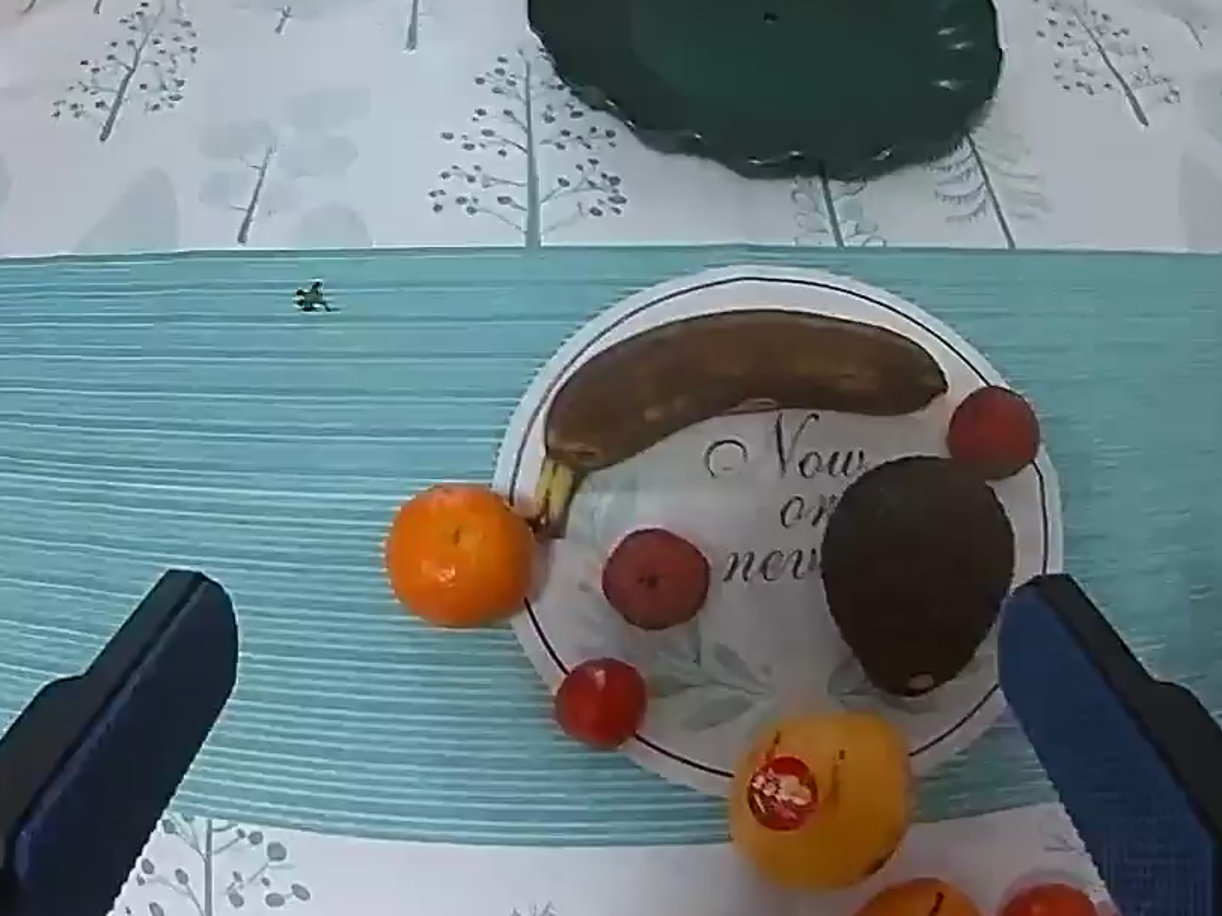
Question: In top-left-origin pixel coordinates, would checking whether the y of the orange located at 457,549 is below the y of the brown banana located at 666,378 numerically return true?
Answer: no

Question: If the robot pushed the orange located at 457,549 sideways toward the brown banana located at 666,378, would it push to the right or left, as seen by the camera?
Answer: right

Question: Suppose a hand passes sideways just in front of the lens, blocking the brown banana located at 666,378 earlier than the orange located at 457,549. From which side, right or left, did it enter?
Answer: right

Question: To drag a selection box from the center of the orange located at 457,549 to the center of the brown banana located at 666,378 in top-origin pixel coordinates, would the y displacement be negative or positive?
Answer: negative

